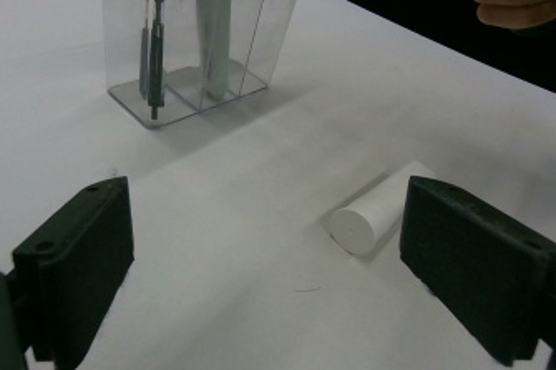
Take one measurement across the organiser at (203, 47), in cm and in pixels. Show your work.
Actual span ≈ 13.1 cm
Opposite edges: (105, 49), (279, 49)
Span in pixels = 279 − 105 = 174 px
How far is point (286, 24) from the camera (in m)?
0.27
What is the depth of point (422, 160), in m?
0.28
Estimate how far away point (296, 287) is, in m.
0.18
